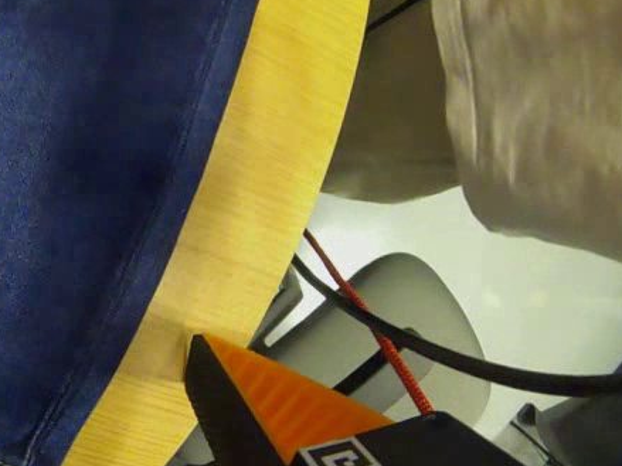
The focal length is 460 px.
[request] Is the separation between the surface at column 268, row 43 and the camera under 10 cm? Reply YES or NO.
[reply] NO
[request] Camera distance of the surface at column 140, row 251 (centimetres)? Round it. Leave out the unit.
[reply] 14
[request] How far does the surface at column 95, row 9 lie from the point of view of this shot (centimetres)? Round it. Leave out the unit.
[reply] 13
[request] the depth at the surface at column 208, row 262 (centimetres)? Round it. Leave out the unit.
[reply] 15
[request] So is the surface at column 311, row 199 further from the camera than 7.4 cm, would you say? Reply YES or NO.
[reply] YES
